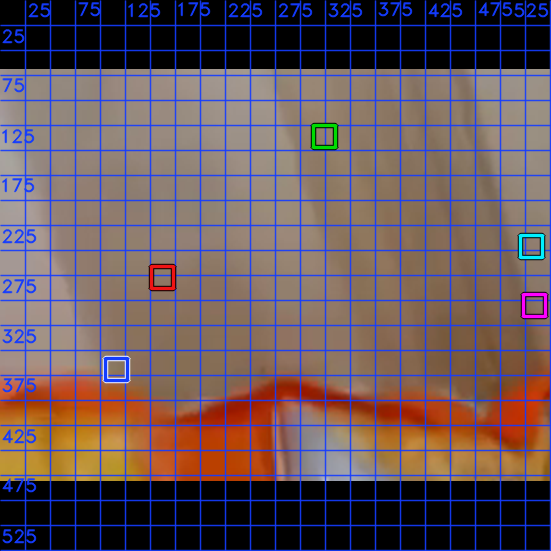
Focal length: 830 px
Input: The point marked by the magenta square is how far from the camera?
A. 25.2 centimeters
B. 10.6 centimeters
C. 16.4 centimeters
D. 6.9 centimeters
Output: C.
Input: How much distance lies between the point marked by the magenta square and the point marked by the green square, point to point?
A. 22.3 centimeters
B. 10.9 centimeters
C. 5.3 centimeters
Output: C.
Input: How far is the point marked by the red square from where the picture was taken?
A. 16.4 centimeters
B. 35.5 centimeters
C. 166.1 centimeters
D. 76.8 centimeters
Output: A.
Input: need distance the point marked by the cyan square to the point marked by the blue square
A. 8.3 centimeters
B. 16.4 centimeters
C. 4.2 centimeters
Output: A.
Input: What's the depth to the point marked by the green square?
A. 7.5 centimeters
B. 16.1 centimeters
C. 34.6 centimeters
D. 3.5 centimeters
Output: B.
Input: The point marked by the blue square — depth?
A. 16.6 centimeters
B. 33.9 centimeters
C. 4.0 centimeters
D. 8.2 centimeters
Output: A.
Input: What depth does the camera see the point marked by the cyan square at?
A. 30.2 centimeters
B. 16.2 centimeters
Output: B.
